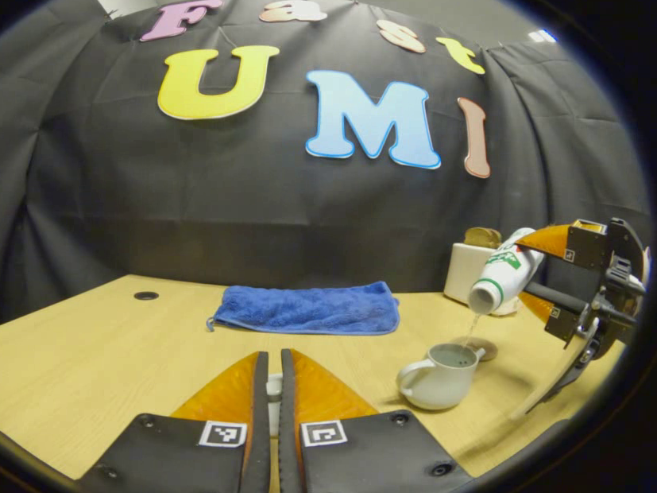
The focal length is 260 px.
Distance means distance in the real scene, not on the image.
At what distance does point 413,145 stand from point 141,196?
2.463 ft

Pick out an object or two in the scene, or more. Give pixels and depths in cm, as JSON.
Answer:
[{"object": "lid", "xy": [274, 405], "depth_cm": 8.4}, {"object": "blue towel", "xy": [310, 308], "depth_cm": 45.3}]

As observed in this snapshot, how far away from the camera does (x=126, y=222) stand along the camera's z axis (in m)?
0.488

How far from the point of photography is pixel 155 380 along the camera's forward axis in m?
0.196

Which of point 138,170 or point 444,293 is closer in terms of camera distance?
point 138,170

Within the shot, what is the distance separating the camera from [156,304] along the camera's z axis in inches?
16.13

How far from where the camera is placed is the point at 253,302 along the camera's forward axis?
0.432 m

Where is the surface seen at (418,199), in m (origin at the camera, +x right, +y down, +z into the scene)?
(0.258, -0.142, 0.667)

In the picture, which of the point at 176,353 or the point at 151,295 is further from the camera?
the point at 151,295

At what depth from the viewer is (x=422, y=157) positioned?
64.3cm

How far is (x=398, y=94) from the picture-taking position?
0.616 m

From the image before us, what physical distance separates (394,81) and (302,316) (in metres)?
0.794

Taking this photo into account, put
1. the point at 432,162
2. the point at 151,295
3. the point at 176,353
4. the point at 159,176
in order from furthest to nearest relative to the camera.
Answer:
1. the point at 432,162
2. the point at 159,176
3. the point at 151,295
4. the point at 176,353

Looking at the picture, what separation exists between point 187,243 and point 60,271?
0.439 metres

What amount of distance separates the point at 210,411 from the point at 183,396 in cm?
19.2

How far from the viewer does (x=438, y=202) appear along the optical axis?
26.79 inches

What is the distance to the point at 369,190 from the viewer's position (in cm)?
63.4

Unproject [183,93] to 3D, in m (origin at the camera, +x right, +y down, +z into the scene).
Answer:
(-0.348, -0.462, 0.458)
